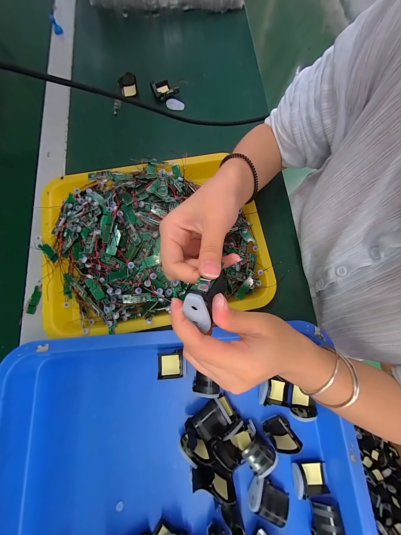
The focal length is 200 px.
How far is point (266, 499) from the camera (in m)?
0.226
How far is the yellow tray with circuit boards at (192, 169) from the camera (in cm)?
28.9
